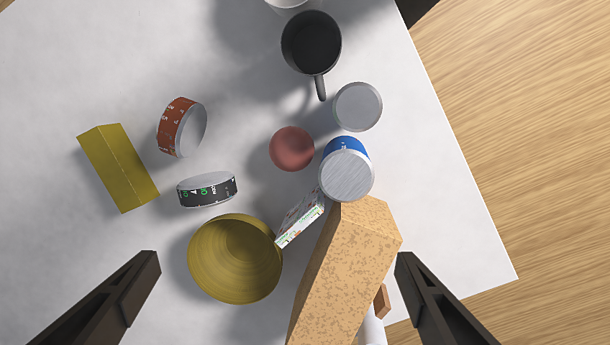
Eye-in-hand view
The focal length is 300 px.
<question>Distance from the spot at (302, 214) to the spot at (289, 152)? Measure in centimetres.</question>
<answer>8.4</answer>
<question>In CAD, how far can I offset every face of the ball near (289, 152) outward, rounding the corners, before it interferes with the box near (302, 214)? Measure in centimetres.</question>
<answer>3.7</answer>
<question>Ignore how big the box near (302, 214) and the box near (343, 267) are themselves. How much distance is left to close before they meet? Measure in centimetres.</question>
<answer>1.9</answer>
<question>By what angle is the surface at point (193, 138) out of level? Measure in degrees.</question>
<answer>90</answer>
